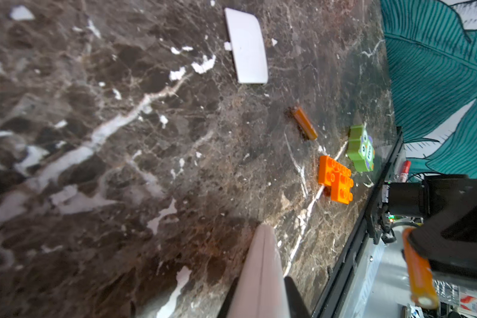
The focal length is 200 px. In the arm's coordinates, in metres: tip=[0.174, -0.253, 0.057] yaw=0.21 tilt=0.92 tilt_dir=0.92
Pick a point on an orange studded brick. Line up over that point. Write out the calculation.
Orange studded brick: at (338, 182)
Spot straight below the gripper: (204, 262)
Offset right in the picture ≈ 0.163 m
Offset up in the picture ≈ 0.052 m
Picture right, in the arm's axes = (cos(yaw), sin(yaw)) = (cos(0.21), sin(0.21)) = (0.978, 0.208)
Picture up, in the arm's axes = (-sin(yaw), cos(yaw)) = (-0.208, 0.978)
Move = offset right × picture right + offset up × picture up = 0.163 × (0.978, 0.208) + 0.052 × (-0.208, 0.978) = (0.149, 0.085) m
New position = tip + move = (0.174, -0.253) + (0.149, 0.085) = (0.323, -0.168) m
Length of the move = √(0.149² + 0.085²) = 0.172 m
Lined up before the move (within 0.02 m)? 0.172 ≥ 0.02, so no
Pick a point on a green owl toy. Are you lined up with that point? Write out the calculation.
Green owl toy: at (360, 148)
Spot straight below the gripper: (204, 262)
Offset right in the picture ≈ 0.240 m
Offset up in the picture ≈ 0.100 m
Picture right, in the arm's axes = (cos(yaw), sin(yaw)) = (cos(0.21), sin(0.21)) = (0.978, 0.208)
Picture up, in the arm's axes = (-sin(yaw), cos(yaw)) = (-0.208, 0.978)
Move = offset right × picture right + offset up × picture up = 0.240 × (0.978, 0.208) + 0.100 × (-0.208, 0.978) = (0.214, 0.148) m
New position = tip + move = (0.174, -0.253) + (0.214, 0.148) = (0.388, -0.105) m
Length of the move = √(0.214² + 0.148²) = 0.260 m
Lined up (within 0.02 m)? 0.260 ≥ 0.02, so no
